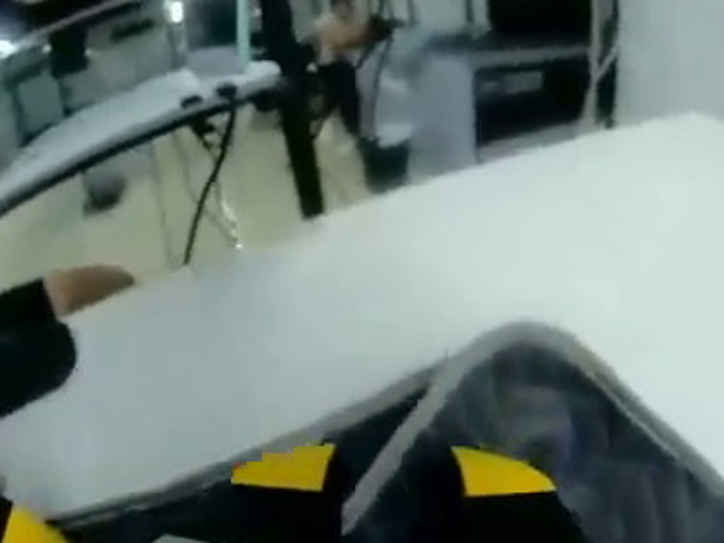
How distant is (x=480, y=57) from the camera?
1.643 meters

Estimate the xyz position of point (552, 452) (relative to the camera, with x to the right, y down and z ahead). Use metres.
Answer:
(0.073, 0.071, 0.137)

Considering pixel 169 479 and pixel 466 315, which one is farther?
pixel 466 315

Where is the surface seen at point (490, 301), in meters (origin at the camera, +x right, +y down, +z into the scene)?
(0.074, 0.018, 0.231)

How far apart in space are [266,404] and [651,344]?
20.2cm

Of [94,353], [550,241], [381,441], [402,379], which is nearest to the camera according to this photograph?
[381,441]

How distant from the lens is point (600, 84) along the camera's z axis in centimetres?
199.5

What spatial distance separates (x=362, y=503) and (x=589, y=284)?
189mm

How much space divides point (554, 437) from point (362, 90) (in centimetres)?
234.1

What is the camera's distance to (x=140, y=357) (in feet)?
0.736

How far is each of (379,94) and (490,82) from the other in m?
0.625

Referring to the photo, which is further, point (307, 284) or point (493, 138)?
point (493, 138)

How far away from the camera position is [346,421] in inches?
6.63

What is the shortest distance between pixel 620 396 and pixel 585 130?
2495 millimetres

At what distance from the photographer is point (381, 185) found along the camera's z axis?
2.104m

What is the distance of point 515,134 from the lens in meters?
1.934

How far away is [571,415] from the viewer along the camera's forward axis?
0.148 meters

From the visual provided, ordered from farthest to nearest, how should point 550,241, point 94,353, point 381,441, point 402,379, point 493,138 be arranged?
point 493,138 > point 550,241 > point 94,353 > point 402,379 > point 381,441

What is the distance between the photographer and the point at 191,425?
0.592ft

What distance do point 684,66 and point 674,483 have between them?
98.55 inches

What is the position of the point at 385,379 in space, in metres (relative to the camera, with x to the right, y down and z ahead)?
(0.011, 0.052, 0.194)

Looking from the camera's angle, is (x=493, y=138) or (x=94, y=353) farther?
(x=493, y=138)

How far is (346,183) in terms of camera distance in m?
2.263
